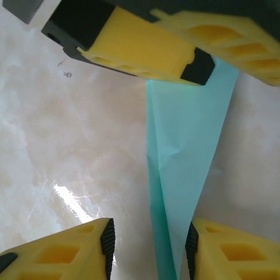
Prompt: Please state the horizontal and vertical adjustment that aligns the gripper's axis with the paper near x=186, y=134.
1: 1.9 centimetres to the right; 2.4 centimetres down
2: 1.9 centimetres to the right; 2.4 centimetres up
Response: 2

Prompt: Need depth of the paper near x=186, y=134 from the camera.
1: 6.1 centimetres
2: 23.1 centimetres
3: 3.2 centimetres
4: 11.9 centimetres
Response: 4

